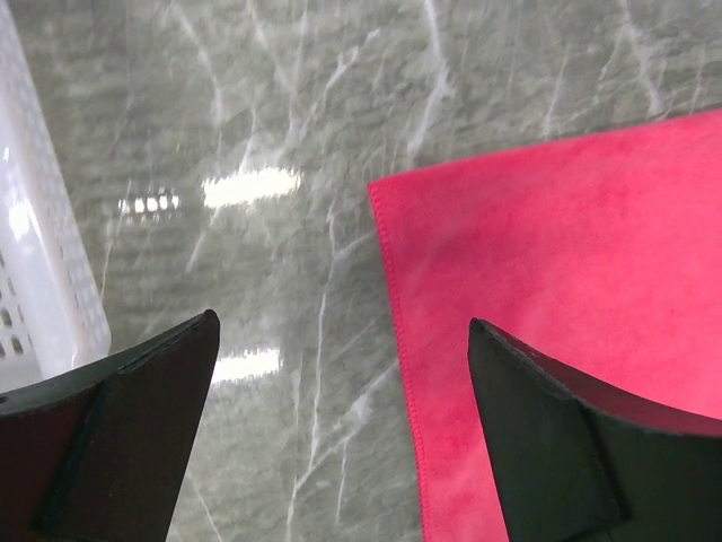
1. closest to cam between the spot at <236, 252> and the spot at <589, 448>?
Should be the spot at <589, 448>.
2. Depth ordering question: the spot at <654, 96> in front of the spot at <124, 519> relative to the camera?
no
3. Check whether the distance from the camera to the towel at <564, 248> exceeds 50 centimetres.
no
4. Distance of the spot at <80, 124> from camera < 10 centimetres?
no
